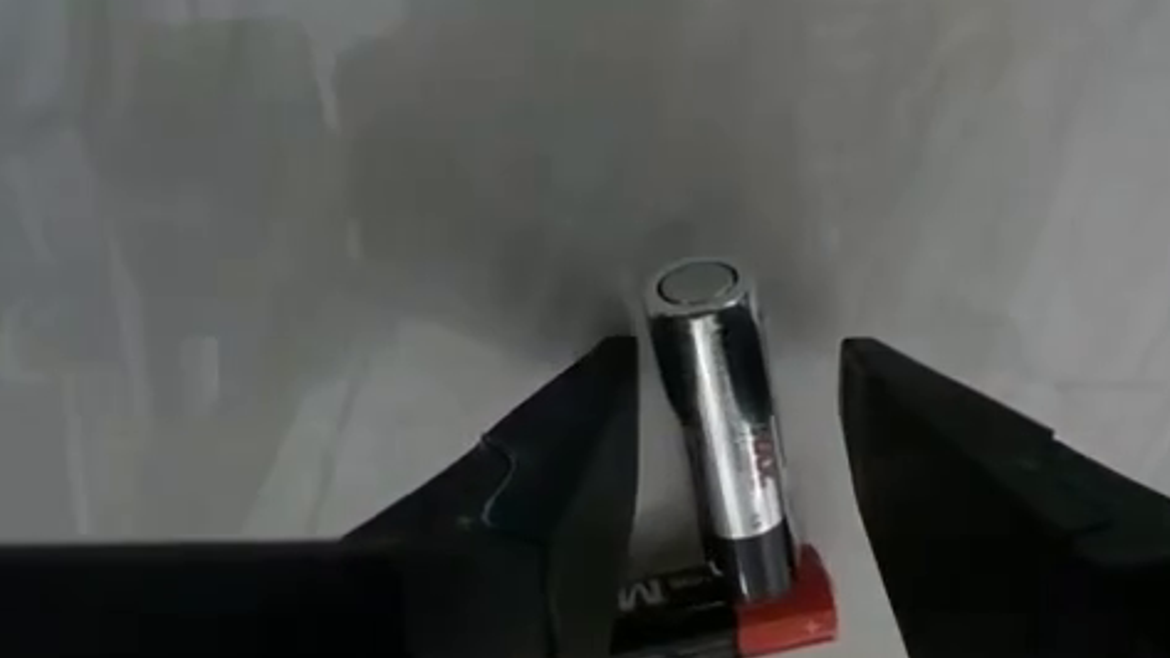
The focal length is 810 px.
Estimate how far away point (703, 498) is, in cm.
10.8
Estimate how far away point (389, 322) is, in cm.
10.3
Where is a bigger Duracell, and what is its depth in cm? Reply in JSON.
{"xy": [706, 330], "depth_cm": 9.8}
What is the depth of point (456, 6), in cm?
8.9
